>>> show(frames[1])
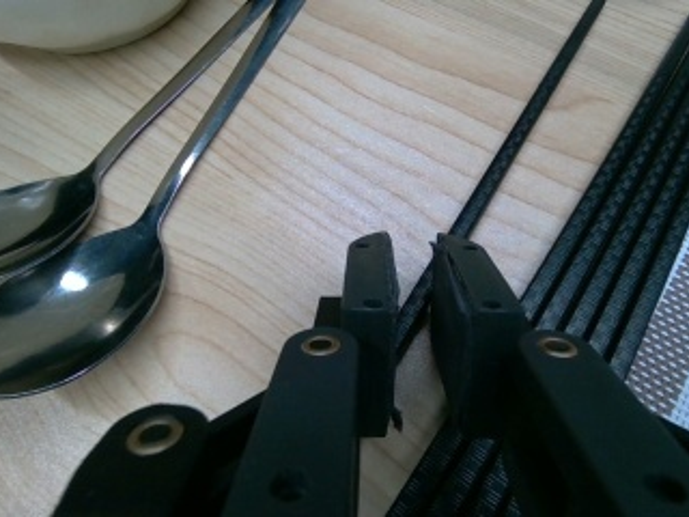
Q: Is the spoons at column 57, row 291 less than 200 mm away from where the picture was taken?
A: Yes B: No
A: A
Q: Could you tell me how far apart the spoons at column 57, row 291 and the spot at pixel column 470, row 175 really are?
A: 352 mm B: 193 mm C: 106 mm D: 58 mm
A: C
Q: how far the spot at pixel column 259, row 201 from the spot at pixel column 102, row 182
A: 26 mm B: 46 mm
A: B
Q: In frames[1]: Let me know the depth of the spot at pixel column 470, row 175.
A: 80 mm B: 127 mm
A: B
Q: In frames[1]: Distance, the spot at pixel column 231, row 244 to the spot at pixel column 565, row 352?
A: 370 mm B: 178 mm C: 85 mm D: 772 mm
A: C
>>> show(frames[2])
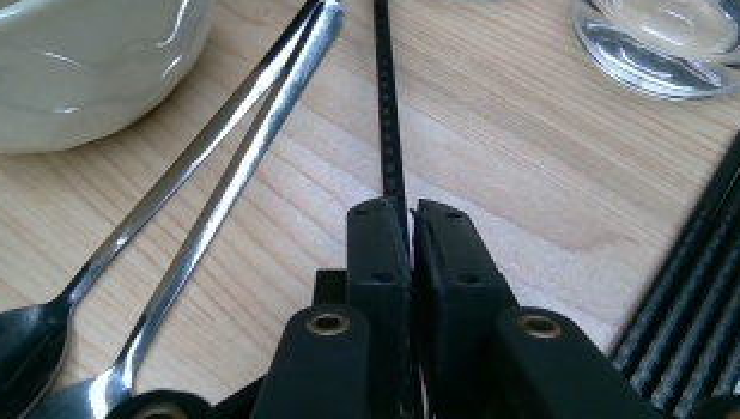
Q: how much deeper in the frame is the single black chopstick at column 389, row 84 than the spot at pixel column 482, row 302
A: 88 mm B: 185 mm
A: A
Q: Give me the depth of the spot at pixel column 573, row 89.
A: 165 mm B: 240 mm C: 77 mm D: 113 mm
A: A
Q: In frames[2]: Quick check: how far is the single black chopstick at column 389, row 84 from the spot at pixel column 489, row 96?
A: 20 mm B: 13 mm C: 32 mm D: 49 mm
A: C
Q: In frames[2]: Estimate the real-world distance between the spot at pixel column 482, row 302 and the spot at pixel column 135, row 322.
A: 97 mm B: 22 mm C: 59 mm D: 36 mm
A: A
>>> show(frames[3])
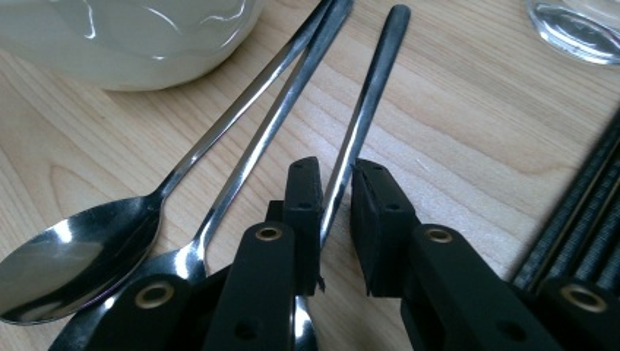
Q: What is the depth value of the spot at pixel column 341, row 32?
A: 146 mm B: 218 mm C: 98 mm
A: A
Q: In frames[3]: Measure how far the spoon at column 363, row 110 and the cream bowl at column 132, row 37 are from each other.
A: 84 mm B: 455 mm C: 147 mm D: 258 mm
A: A
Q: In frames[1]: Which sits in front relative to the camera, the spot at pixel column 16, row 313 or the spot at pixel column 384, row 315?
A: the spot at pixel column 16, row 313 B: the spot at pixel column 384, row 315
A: B
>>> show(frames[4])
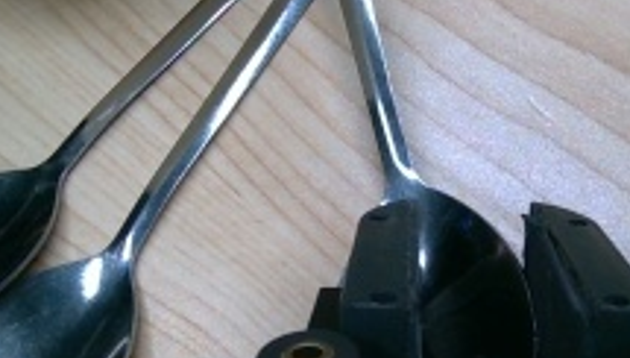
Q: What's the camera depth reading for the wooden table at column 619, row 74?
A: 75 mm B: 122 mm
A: B
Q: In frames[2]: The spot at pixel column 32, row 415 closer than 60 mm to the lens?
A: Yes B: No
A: B
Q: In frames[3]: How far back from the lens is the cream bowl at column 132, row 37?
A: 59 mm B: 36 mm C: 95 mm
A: C
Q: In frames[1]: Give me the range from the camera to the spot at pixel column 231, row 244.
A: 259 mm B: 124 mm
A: B
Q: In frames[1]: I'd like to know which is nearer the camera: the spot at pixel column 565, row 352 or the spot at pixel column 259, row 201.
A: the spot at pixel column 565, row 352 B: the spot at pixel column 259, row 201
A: A
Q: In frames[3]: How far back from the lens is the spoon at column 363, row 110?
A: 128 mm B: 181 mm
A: A
